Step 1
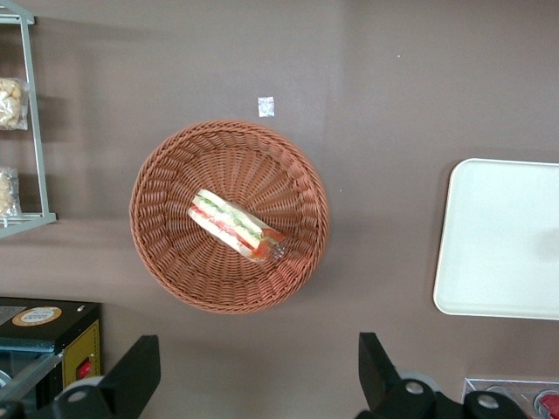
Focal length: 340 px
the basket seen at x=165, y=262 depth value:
53.5 cm
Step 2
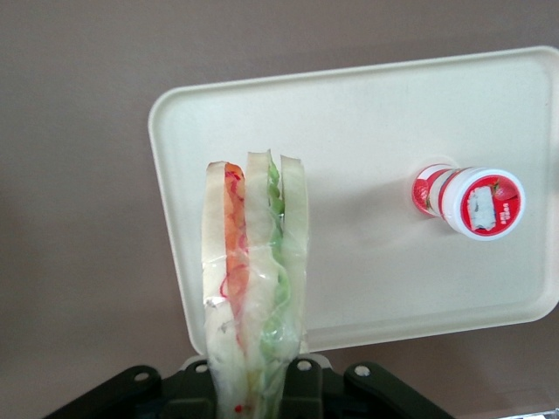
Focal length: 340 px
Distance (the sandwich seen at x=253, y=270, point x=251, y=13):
25.2 cm
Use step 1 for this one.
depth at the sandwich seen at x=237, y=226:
46.7 cm
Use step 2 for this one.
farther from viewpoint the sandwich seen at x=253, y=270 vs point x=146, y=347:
point x=146, y=347
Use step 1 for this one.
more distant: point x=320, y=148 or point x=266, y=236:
point x=320, y=148
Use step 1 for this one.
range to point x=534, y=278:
57.1 cm
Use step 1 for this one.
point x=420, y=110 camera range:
53.0 cm
